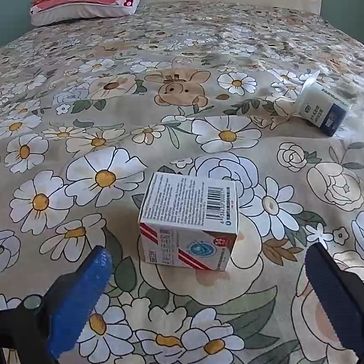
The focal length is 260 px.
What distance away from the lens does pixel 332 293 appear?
3.10 inches

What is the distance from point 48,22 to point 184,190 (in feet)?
4.887

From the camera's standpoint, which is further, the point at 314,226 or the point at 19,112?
the point at 19,112

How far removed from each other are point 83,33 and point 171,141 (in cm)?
86.0

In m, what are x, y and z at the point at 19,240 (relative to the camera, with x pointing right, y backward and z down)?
(-0.129, -0.168, 0.046)

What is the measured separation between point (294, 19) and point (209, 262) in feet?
4.722

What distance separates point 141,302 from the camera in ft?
0.474

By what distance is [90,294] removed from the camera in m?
0.093

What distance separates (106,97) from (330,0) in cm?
179.4

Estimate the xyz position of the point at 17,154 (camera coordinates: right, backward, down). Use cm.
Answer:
(-19.0, -24.9, -3.0)

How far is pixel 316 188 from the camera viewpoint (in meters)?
0.213

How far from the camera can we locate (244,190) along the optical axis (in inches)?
8.52

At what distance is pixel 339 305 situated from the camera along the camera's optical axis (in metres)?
0.072

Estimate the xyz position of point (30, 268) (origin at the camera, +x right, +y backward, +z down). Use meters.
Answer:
(-0.110, -0.152, 0.060)

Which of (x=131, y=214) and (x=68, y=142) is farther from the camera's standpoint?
(x=68, y=142)

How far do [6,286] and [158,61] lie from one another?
18.42 inches

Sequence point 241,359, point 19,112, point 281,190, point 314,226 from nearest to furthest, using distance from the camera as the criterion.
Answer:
point 241,359 → point 314,226 → point 281,190 → point 19,112

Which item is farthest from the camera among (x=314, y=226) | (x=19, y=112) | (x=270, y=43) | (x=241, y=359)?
(x=270, y=43)

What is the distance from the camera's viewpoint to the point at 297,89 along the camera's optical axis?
14.90 inches

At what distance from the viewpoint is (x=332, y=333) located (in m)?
0.122

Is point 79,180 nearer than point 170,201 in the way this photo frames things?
No

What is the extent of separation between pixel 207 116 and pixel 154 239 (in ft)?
0.659

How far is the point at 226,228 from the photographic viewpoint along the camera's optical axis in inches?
5.41
